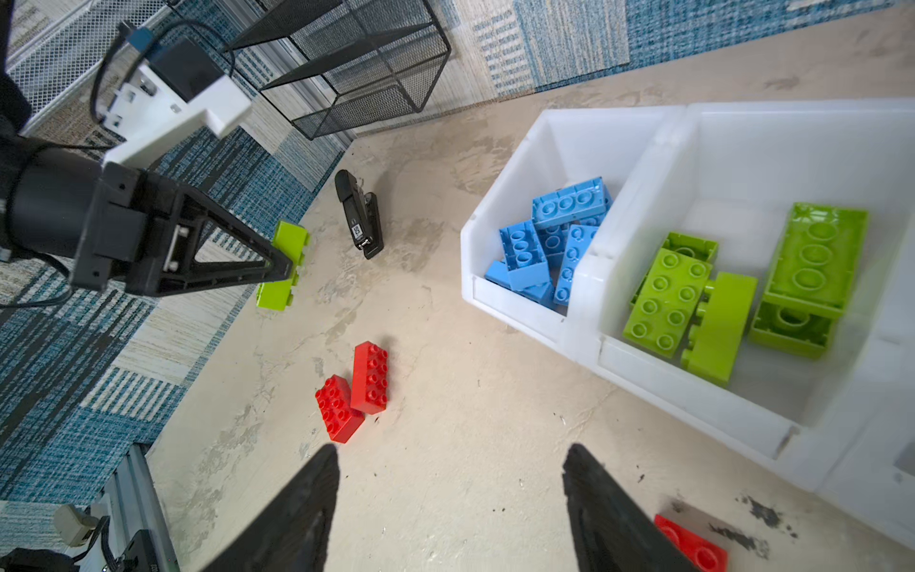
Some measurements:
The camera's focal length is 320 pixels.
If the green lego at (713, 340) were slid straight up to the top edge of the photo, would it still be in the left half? no
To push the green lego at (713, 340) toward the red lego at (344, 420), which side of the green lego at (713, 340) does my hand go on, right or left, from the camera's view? right
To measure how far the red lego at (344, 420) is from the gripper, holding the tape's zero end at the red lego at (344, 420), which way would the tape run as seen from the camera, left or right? right
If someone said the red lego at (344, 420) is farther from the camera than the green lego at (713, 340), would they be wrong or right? right
